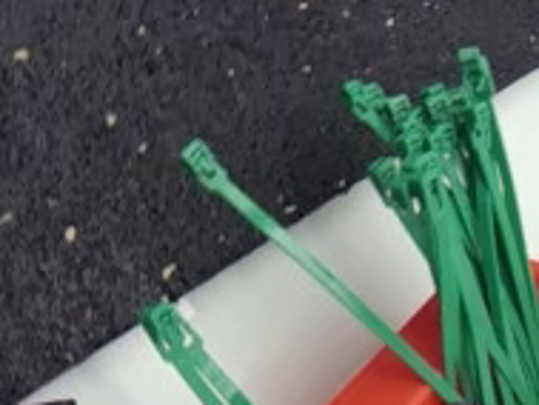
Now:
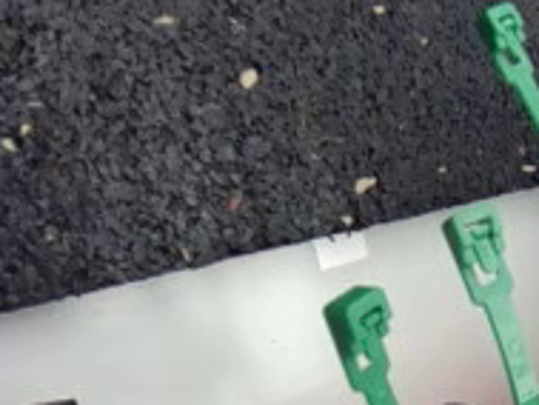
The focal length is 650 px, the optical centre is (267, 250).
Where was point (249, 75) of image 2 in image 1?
[70, 231]
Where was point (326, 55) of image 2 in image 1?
[115, 196]
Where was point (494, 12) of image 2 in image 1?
[189, 150]
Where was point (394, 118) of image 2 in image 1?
[175, 218]
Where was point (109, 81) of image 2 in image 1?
out of view
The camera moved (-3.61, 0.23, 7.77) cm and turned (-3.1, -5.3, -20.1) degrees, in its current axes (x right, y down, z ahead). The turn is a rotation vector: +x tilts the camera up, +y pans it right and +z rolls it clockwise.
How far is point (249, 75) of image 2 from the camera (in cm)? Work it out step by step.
Match in image 1: (70, 231)
Lens distortion: too large to triangulate
Depth ≈ 14.6 cm
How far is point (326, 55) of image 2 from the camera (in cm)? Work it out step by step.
Match in image 1: (115, 196)
Lens distortion: too large to triangulate
Depth ≈ 15.4 cm
